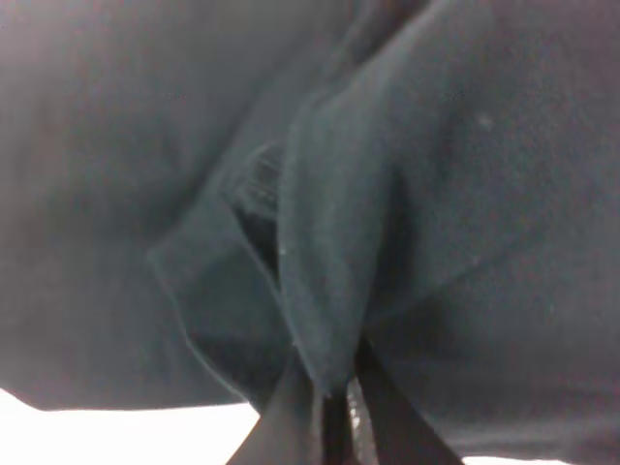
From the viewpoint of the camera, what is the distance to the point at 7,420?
28.9cm

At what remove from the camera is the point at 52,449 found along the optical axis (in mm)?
289

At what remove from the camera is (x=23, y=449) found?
293mm

